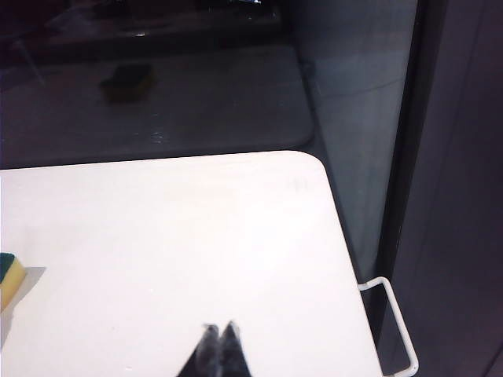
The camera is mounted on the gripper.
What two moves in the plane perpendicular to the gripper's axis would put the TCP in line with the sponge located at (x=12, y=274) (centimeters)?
21 centimeters left, 15 centimeters down.
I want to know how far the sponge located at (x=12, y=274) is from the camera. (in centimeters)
About 31 centimeters.
